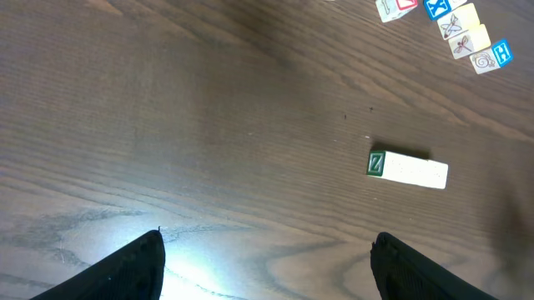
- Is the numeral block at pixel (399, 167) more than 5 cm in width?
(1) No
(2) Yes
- 1
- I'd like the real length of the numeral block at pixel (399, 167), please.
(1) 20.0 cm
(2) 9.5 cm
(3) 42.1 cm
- 2
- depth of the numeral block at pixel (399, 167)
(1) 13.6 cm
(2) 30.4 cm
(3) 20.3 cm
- 2
